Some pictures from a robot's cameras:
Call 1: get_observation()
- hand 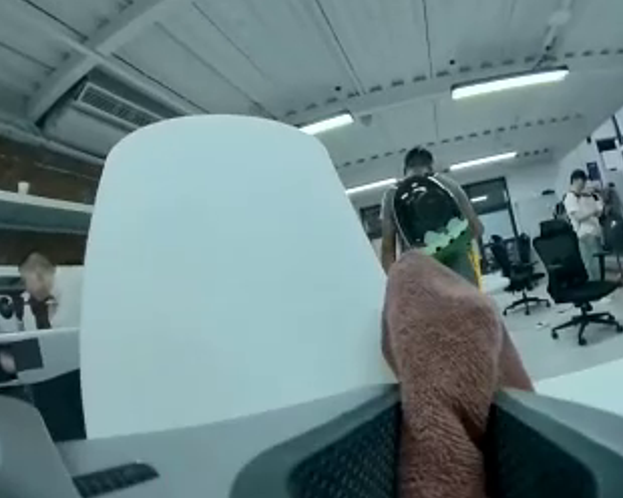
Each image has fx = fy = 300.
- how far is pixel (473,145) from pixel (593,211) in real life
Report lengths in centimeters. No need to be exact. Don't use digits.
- Two hundred thirty-two centimetres
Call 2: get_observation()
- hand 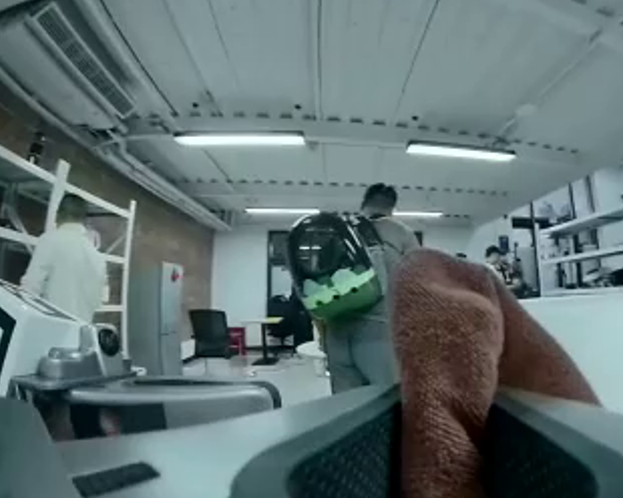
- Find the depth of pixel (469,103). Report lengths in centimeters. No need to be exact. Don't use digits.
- Two hundred forty-four centimetres
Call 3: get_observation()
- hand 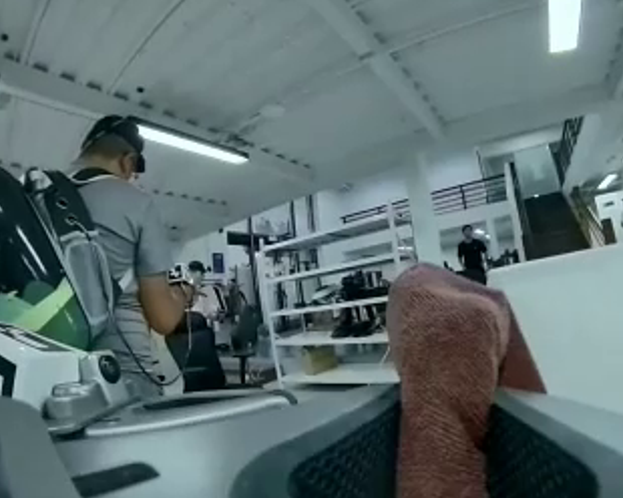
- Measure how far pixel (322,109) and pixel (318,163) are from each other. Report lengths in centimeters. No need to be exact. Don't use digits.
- One hundred twenty-three centimetres
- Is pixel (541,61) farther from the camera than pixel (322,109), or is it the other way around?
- Pixel (322,109)
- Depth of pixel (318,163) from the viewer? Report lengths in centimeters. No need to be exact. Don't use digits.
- Four hundred thirteen centimetres
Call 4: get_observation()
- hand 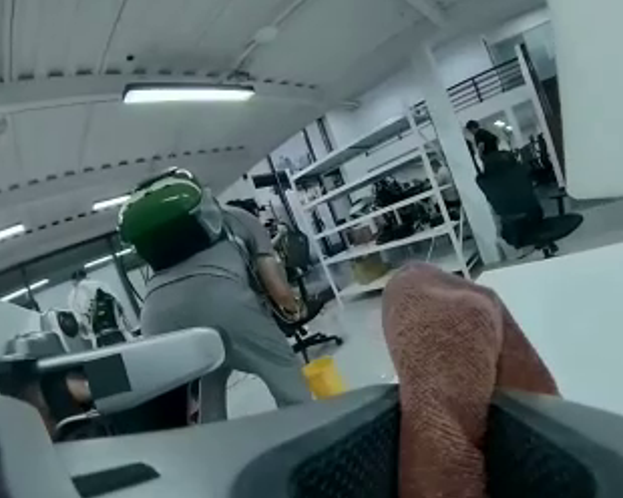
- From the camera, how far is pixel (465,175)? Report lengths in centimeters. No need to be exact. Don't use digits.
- Two hundred eighty-two centimetres
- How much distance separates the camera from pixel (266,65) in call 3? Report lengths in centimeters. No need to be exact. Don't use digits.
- Two hundred thirty-two centimetres
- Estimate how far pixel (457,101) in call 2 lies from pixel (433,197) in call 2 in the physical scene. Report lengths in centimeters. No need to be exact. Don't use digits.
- Two hundred thirty-seven centimetres
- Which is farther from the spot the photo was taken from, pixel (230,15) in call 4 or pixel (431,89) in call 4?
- Pixel (431,89) in call 4
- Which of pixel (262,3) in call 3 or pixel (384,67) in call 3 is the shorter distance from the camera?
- Pixel (262,3) in call 3
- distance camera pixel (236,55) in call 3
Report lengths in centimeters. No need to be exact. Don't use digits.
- Two hundred nineteen centimetres
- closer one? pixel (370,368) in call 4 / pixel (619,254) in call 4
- Pixel (619,254) in call 4
